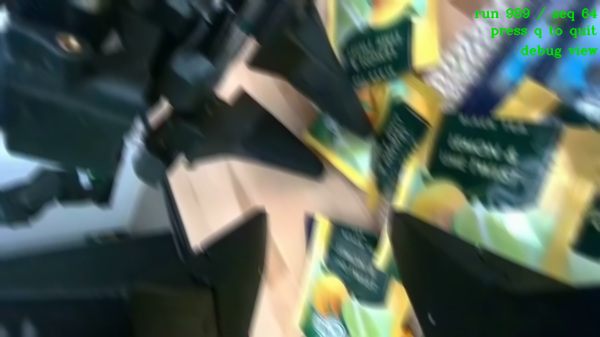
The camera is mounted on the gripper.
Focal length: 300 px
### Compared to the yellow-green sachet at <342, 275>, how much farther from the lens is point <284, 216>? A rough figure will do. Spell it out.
Forty-eight millimetres.

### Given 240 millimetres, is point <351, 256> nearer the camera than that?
Yes.

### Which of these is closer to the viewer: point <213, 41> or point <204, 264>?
Point <204, 264>.

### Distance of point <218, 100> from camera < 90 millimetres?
No.

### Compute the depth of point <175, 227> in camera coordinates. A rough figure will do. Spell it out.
Three hundred sixty-two millimetres.

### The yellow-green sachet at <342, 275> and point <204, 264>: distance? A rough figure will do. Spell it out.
One hundred twenty millimetres.

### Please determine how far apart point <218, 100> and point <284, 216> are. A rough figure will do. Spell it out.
Ninety-two millimetres.

